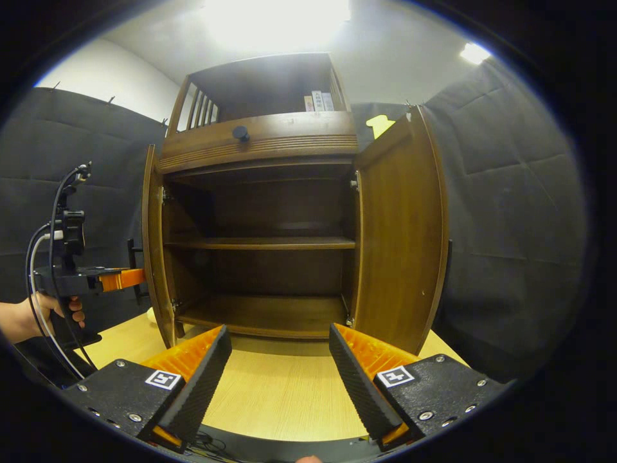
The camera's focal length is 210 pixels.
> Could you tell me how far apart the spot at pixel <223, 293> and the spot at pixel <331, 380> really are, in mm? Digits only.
611
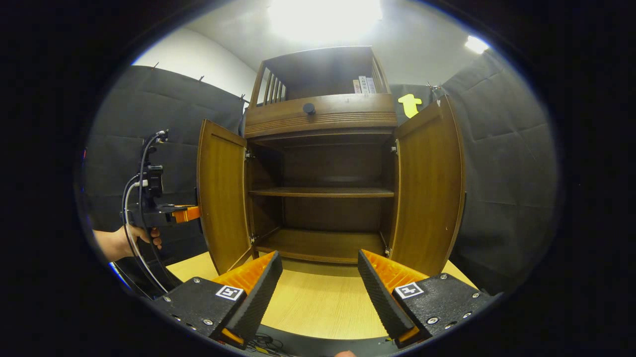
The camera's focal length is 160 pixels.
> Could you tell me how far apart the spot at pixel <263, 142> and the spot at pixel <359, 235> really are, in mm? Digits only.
697
